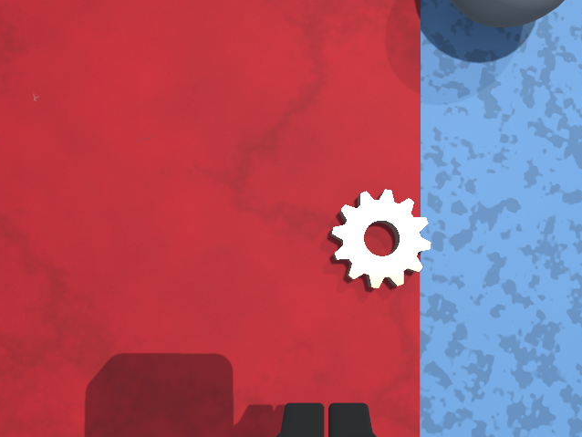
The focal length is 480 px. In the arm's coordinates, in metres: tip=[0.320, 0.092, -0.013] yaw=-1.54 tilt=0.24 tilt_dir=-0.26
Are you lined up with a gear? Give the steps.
Gear: at (401, 232)
Spot straight below the gripper: (313, 369)
Gap right in the image ~ 0.035 m
Gap up in the image ~ 0.054 m
Image right, in the arm's axes = (cos(yaw), sin(yaw)) = (cos(-1.54), sin(-1.54)) = (0.031, -1.000)
Image up, in the arm's axes = (-sin(yaw), cos(yaw)) = (1.000, 0.031)
Move = gap right * image right + gap up * image up = 0.035 * (0.031, -1.000) + 0.054 * (1.000, 0.031) = (0.055, -0.033) m
Target = tip + move = (0.320, 0.092) + (0.055, -0.033) = (0.375, 0.059) m
Length of the move = sqrt(0.055**2 + (-0.033)**2) = 0.064 m
Lined up (within 0.02 m)? 0.064 >= 0.02, so no
